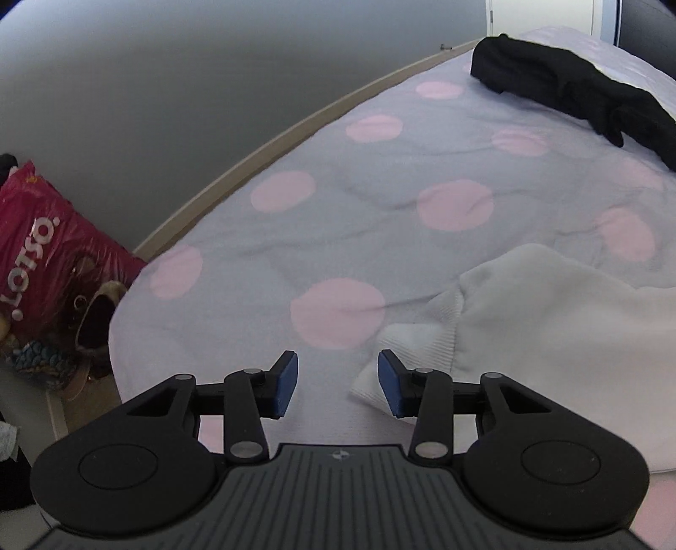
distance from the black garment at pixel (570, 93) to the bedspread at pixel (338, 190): 340 mm
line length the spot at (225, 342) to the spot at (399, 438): 152 mm
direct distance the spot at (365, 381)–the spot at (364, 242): 118 mm
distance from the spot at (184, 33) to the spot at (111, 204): 634 mm
